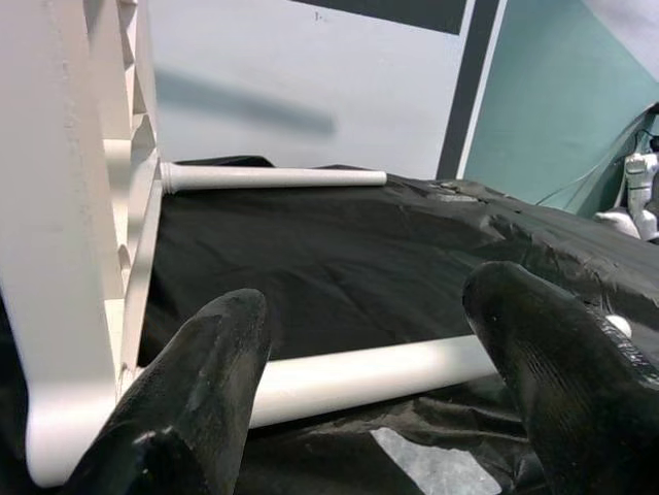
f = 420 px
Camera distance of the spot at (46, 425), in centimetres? 15.0 centimetres.
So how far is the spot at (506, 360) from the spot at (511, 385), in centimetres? 0.5 centimetres.
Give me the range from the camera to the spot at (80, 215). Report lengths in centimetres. 13.1 centimetres.
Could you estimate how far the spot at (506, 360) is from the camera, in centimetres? 8.5 centimetres.
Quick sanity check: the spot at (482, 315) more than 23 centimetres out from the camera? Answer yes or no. No.
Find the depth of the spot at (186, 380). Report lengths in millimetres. 64 millimetres.
